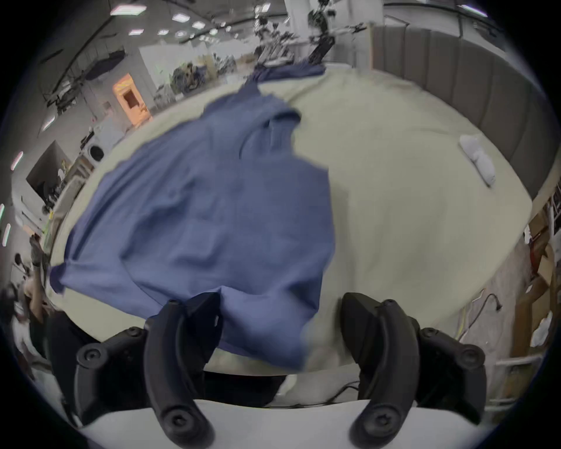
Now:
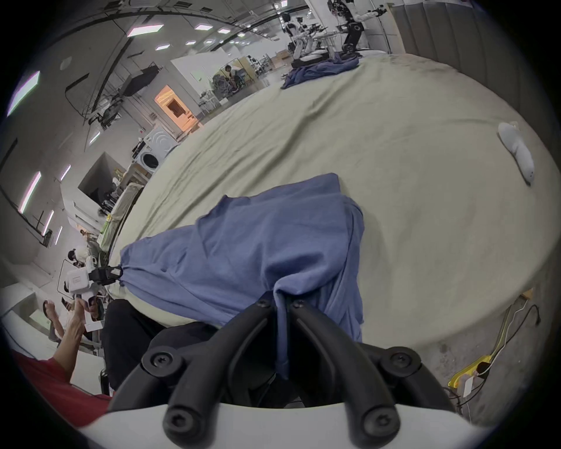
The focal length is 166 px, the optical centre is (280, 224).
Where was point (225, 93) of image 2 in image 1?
[182, 88]
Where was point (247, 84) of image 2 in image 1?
[206, 82]
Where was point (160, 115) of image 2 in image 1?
[114, 105]
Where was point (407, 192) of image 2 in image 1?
[376, 190]
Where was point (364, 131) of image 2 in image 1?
[329, 130]
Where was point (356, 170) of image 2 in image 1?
[322, 166]
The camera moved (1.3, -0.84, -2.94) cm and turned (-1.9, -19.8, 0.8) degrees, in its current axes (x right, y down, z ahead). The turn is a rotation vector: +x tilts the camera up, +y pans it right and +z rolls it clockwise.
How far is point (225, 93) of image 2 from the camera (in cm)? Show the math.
Same point in image 1: (182, 88)
Lens distortion: too large to triangulate
Estimated depth ≈ 473.1 cm
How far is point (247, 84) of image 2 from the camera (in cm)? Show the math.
Same point in image 1: (206, 82)
Lens distortion: too large to triangulate
Estimated depth ≈ 485.5 cm
